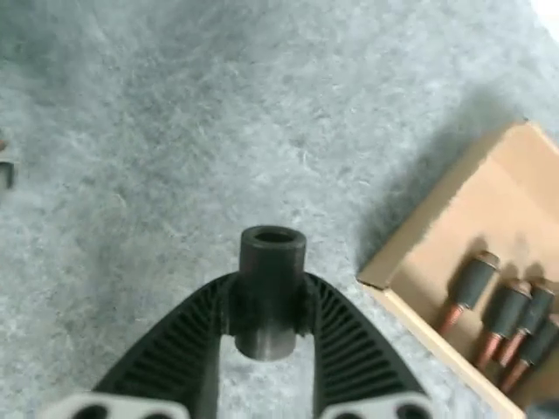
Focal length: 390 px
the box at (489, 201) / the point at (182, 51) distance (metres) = 0.256
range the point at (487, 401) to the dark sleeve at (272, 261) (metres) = 0.272
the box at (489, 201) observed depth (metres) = 0.311
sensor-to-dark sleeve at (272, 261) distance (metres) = 0.111
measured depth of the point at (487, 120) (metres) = 0.316
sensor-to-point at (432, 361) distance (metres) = 0.296
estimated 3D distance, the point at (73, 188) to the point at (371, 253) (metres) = 0.210
